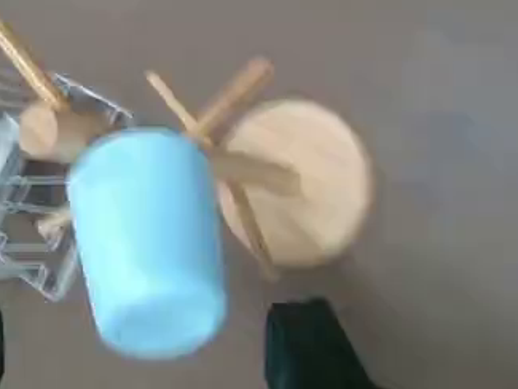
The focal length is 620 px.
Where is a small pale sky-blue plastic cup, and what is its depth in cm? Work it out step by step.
Location: (142, 184)
Endpoints: (131, 129), (171, 357)
Apparent size = √((171 − 131)² + (357 − 129)²) = 231 px
Real size ≈ 10.3 cm
Distance = focal length × real size / apparent size = 620 × 10.3 / 231 = 27.6 cm
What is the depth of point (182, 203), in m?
0.275
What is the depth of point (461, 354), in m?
0.485
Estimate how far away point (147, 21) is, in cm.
68.7
